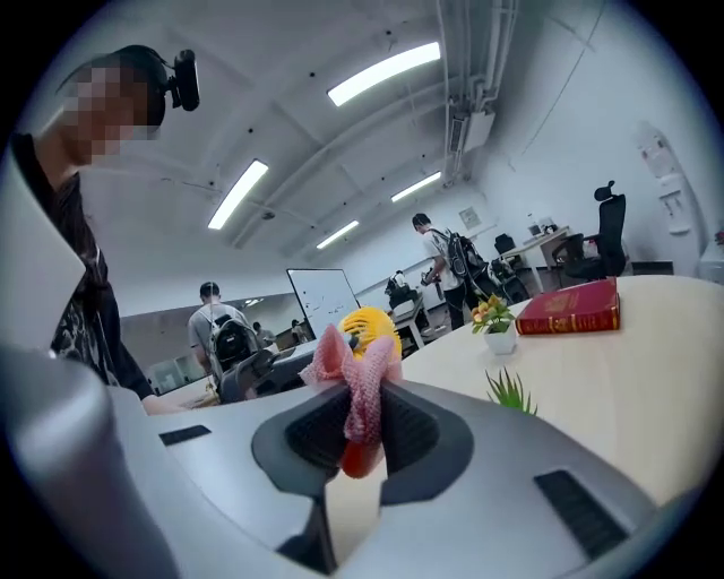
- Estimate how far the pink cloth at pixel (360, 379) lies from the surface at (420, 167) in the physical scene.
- About 4.73m
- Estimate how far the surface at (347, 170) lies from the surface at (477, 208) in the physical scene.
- About 3.56m
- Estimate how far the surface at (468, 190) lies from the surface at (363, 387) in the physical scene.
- About 5.62m
